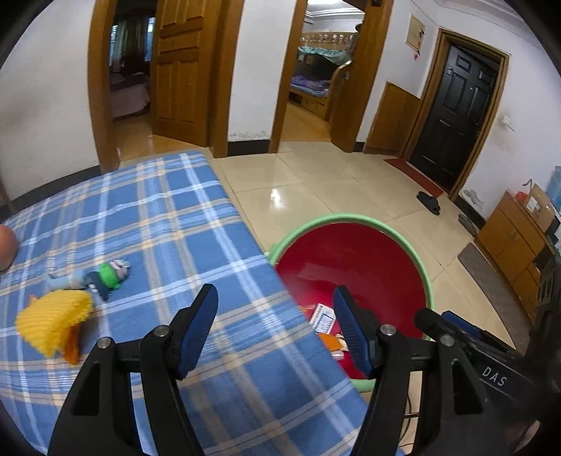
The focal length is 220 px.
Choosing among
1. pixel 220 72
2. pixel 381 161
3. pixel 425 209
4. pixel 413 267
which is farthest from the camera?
pixel 381 161

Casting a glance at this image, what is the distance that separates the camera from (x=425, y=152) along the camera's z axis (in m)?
2.193

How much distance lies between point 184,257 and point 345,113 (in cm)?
227.4

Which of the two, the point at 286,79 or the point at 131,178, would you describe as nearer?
the point at 131,178

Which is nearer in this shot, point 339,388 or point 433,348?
point 433,348

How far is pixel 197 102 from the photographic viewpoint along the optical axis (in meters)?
1.393

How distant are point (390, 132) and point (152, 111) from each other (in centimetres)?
262.2

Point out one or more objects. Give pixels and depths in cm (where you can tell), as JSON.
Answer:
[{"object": "low wooden cabinet", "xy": [515, 241]}, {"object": "blue plaid tablecloth", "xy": [168, 224], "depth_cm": 23.6}, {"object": "small doll-like toy", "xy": [101, 277], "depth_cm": 15.2}, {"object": "black door", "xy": [456, 116]}]

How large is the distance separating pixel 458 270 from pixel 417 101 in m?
2.062

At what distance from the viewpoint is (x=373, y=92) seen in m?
1.630

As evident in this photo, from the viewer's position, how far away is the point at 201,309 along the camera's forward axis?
0.091 m

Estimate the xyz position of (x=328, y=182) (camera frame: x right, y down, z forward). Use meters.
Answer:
(0.367, -0.366, 1.523)

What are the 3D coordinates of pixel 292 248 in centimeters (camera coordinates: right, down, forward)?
(2.0, 2.3, 29.7)

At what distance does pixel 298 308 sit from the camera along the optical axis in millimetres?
193

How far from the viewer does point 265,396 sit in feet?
0.426

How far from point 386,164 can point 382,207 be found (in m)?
1.010

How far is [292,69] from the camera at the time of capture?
1.238 m

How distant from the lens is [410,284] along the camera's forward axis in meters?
0.282
